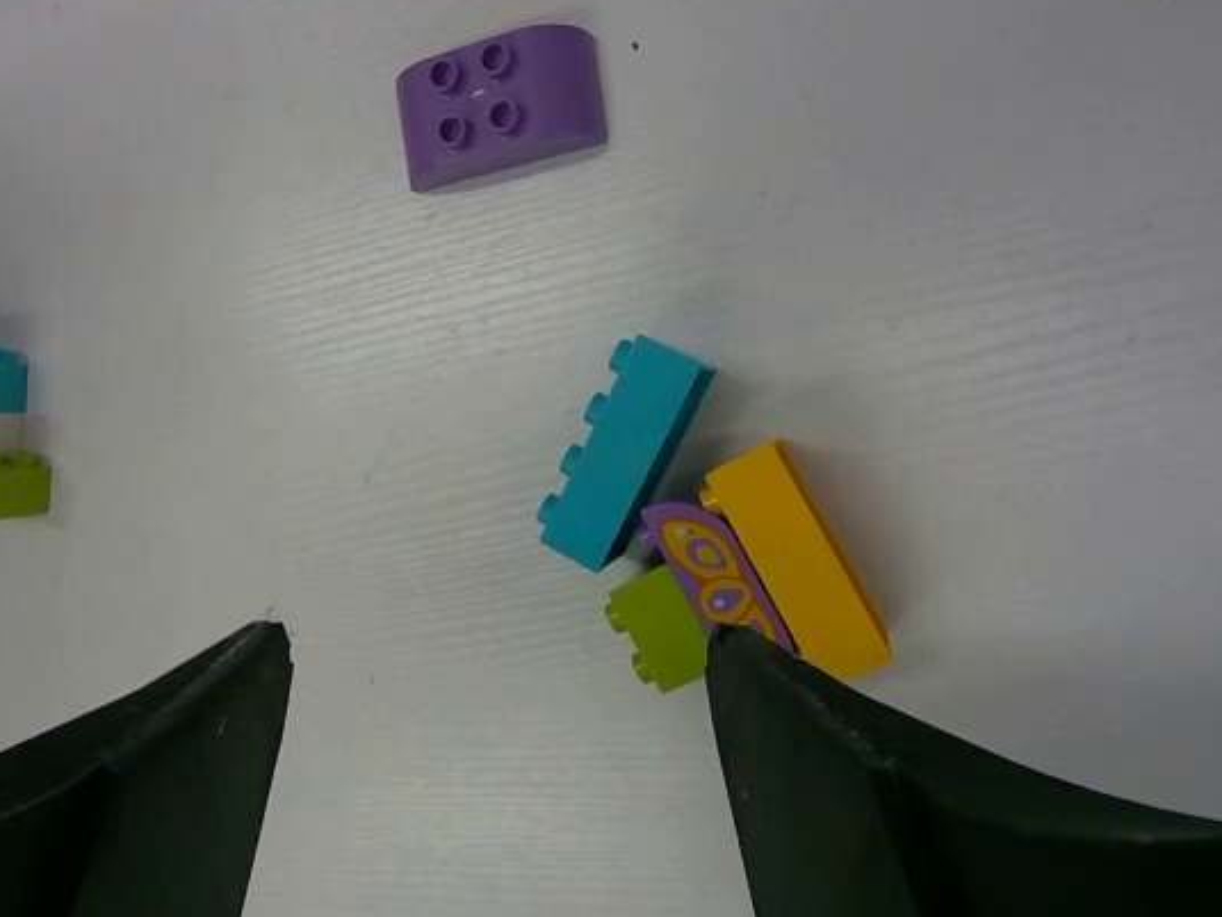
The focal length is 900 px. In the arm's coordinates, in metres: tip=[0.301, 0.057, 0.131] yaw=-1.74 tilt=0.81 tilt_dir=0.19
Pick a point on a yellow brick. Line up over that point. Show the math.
Yellow brick: at (833, 621)
Spot straight below the gripper: (650, 540)
Gap right in the picture ≈ 0.052 m
Gap up in the picture ≈ -0.014 m
Picture right, in the arm's axes = (cos(yaw), sin(yaw)) = (cos(-1.74), sin(-1.74)) = (-0.168, -0.986)
Picture up, in the arm's axes = (-sin(yaw), cos(yaw)) = (0.986, -0.168)
Move = gap right * picture right + gap up * picture up = 0.052 * (-0.168, -0.986) + (-0.014) * (0.986, -0.168) = (-0.023, -0.049) m
New position = tip + move = (0.301, 0.057) + (-0.023, -0.049) = (0.278, 0.008) m
Distance to move = sqrt((-0.023)^2 + (-0.049)^2) = 0.054 m
Lined up before the move (within 0.02 m)? 0.054 >= 0.02, so no
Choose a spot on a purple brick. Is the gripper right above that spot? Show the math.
Purple brick: at (509, 99)
Spot straight below the gripper: (650, 540)
Gap right in the picture ≈ -0.037 m
Gap up in the picture ≈ 0.126 m
Picture right, in the arm's axes = (cos(yaw), sin(yaw)) = (cos(-1.74), sin(-1.74)) = (-0.168, -0.986)
Picture up, in the arm's axes = (-sin(yaw), cos(yaw)) = (0.986, -0.168)
Move = gap right * picture right + gap up * picture up = -0.037 * (-0.168, -0.986) + 0.126 * (0.986, -0.168) = (0.130, 0.015) m
New position = tip + move = (0.301, 0.057) + (0.130, 0.015) = (0.431, 0.072) m
Distance to move = sqrt(0.130^2 + 0.015^2) = 0.131 m
Lined up (within 0.02 m)? 0.131 >= 0.02, so no
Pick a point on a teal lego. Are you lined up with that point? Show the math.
Teal lego: at (641, 418)
Spot straight below the gripper: (650, 540)
Gap right in the picture ≈ 0.003 m
Gap up in the picture ≈ 0.036 m
Picture right, in the arm's axes = (cos(yaw), sin(yaw)) = (cos(-1.74), sin(-1.74)) = (-0.168, -0.986)
Picture up, in the arm's axes = (-sin(yaw), cos(yaw)) = (0.986, -0.168)
Move = gap right * picture right + gap up * picture up = 0.003 * (-0.168, -0.986) + 0.036 * (0.986, -0.168) = (0.035, -0.009) m
New position = tip + move = (0.301, 0.057) + (0.035, -0.009) = (0.336, 0.048) m
Distance to move = sqrt(0.035^2 + (-0.009)^2) = 0.036 m
Lined up (within 0.02 m)? 0.036 >= 0.02, so no
